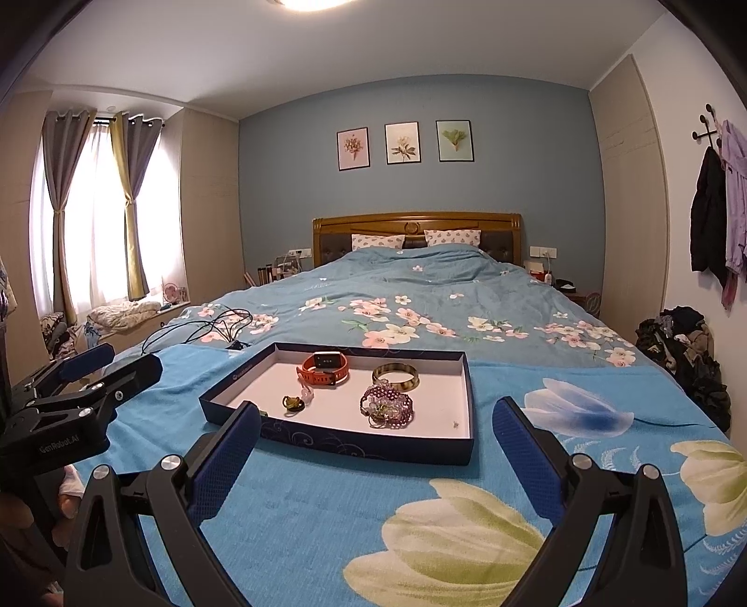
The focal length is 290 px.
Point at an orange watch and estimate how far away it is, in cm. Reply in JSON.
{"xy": [317, 363], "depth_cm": 42.1}
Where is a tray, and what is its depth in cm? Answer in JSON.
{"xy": [421, 439], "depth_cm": 22.4}
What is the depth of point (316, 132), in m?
2.276
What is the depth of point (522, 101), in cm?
169.8
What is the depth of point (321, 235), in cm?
249.5
